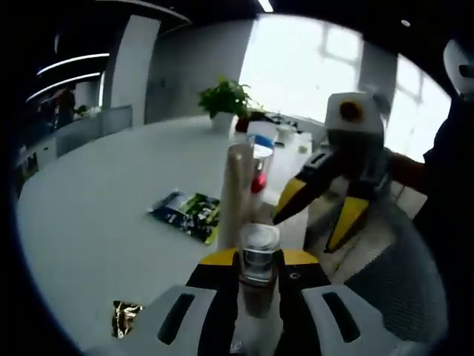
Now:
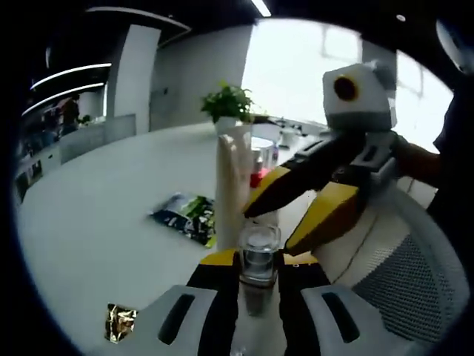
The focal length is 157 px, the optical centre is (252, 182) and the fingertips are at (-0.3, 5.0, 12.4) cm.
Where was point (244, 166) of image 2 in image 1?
[247, 174]
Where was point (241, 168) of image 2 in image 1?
[245, 176]
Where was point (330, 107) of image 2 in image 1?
[334, 125]
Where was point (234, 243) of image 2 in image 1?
[234, 243]
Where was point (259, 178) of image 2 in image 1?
[260, 183]
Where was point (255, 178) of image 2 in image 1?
[256, 183]
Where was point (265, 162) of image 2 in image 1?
[265, 168]
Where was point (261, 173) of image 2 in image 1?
[260, 178]
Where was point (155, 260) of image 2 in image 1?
[157, 257]
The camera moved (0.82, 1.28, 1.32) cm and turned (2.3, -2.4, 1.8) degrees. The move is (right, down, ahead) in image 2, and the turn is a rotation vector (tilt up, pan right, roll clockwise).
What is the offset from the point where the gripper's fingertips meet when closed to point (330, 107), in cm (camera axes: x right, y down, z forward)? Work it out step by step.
Same point in image 1: (334, 125)
Lens distortion: too large to triangulate
Estimated depth ≈ 13.5 cm
Right of the camera ≈ 8.1 cm
Down from the camera ≈ -7.7 cm
From the fingertips = (right, down, depth) − fingertips = (8.1, -7.7, 13.5) − (-0.3, 5.0, 12.4) = (8.4, -12.7, 1.1) cm
Between the fingers? no
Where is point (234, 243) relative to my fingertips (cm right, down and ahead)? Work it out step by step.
Same point in image 1: (234, 243)
Lens distortion: small
With the camera's turn undone = (234, 243) rotated by (-2.3, 2.4, -1.8) degrees = (242, 251)
Disparity in x = 242 − 234 = 8 px, too small to triangulate
Estimated depth ≈ 15.6 cm
Right of the camera ≈ -1.9 cm
Down from the camera ≈ 6.4 cm
From the fingertips = (right, down, depth) − fingertips = (-1.9, 6.4, 15.6) − (-0.3, 5.0, 12.4) = (-1.6, 1.4, 3.2) cm
Between the fingers? no
